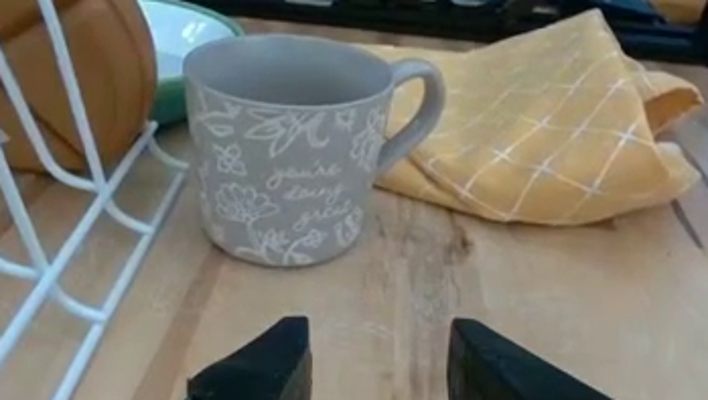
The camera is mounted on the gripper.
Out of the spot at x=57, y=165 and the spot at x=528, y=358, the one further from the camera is the spot at x=57, y=165.
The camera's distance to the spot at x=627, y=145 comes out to 36.0 cm.
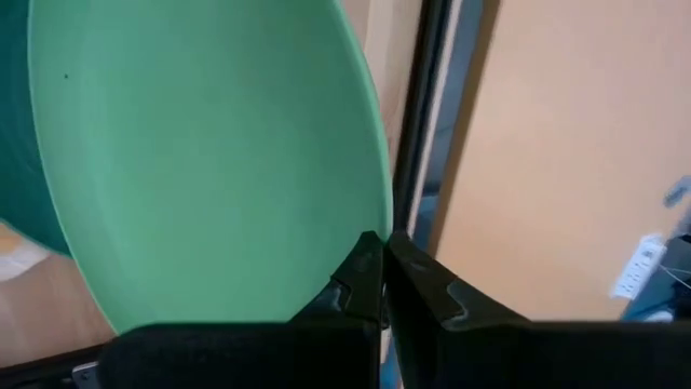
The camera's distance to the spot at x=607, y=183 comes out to 60.9 cm.
